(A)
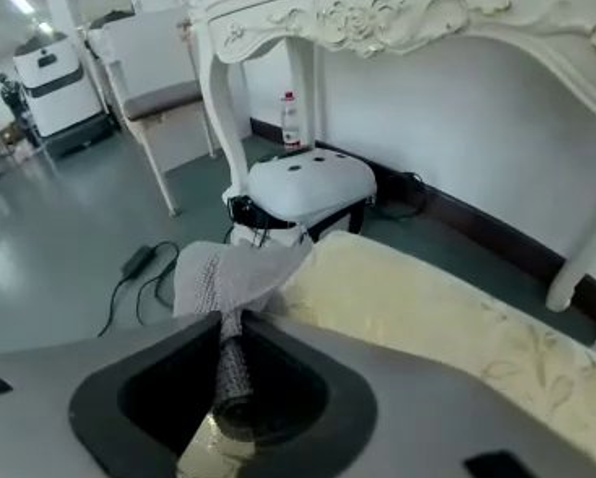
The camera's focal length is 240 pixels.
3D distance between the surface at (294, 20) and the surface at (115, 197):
112.3 cm
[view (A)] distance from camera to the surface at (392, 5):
18.4 cm
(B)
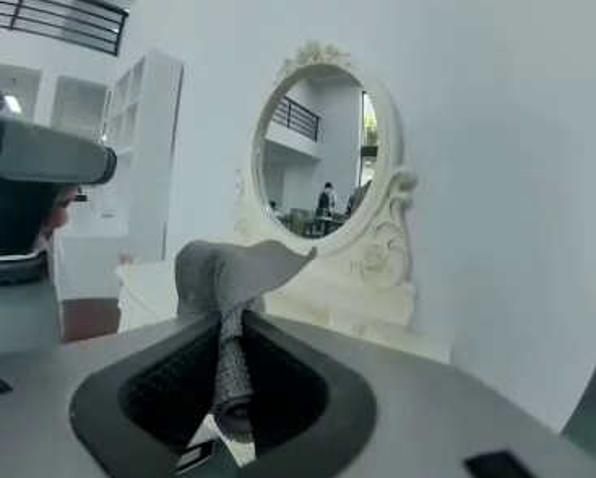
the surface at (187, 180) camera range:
121.6 cm
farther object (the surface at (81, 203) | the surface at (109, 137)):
The surface at (81, 203)
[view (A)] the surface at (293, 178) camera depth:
53.8 cm
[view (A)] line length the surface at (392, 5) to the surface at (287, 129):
78.3 cm
